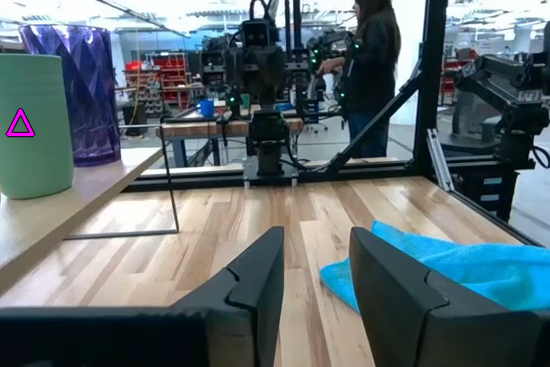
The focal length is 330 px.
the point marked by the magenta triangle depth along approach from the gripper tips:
7.3 inches
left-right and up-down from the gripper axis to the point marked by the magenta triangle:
9.6 inches left / 0.4 inches up
